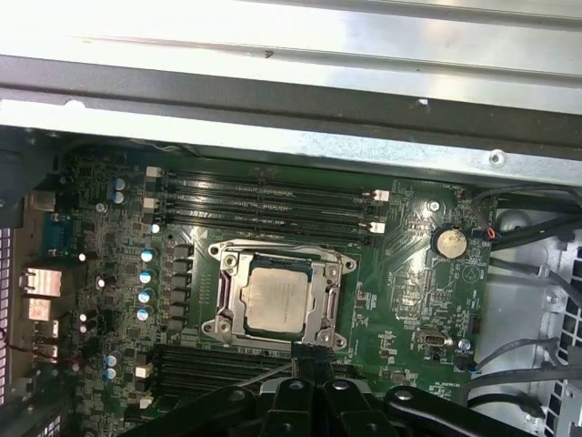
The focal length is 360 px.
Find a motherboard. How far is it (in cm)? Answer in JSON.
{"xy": [223, 263], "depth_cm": 25.0}
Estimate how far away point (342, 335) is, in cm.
25.7
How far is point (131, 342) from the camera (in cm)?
26.1
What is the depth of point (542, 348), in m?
0.267
